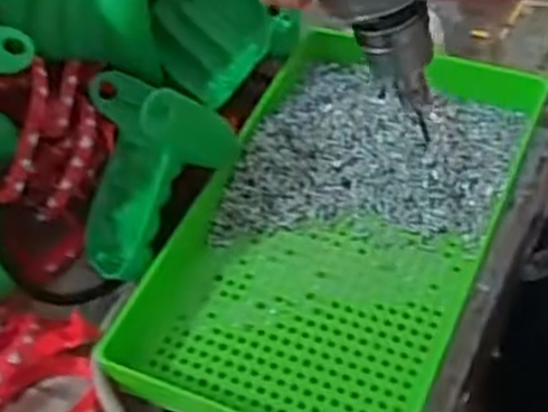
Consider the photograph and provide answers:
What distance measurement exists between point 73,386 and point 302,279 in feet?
0.42

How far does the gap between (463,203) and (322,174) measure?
78 millimetres

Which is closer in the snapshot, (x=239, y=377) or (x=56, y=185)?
(x=239, y=377)

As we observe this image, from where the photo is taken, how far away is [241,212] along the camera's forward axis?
0.48 meters

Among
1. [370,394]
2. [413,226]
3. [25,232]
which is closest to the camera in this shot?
[370,394]

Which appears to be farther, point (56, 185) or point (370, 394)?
point (56, 185)

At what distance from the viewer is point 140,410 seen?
1.397ft

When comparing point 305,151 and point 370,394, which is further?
point 305,151

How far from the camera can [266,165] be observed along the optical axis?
48.9cm

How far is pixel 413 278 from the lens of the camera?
44.4 cm

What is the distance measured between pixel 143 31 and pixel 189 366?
191 mm

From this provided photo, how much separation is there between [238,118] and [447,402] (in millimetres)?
200

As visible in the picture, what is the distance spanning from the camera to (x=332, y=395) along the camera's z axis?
41.1 cm

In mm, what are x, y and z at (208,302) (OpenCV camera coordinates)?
(-33, 50, 454)

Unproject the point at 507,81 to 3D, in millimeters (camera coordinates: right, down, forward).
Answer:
(134, -71, 503)

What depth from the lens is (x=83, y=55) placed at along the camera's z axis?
1.664 ft

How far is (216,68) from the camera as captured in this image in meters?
0.54

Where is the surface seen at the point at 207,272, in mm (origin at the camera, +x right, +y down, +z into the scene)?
(-35, 35, 463)

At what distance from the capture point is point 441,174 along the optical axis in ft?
1.52

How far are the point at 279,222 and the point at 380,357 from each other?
0.10 meters

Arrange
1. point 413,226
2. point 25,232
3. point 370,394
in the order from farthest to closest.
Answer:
point 25,232 > point 413,226 > point 370,394

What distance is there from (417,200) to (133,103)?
0.17 meters

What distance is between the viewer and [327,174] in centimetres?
48.3
